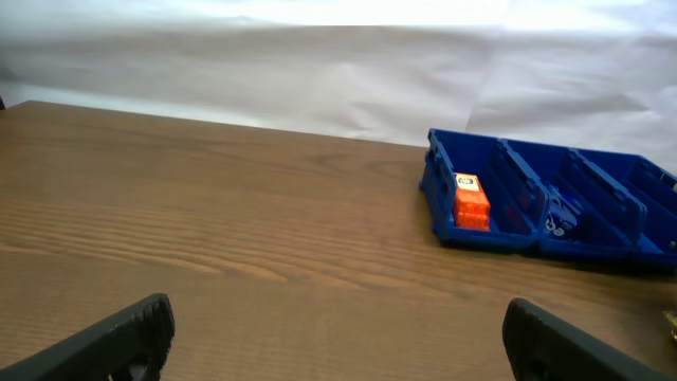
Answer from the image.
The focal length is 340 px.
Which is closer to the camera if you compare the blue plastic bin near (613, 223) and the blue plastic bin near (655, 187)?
Pretty sure it's the blue plastic bin near (613, 223).

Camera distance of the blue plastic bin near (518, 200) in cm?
39.5 centimetres.

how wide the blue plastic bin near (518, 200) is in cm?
15.5 centimetres, roughly.

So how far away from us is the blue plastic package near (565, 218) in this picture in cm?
40.0 centimetres, roughly.

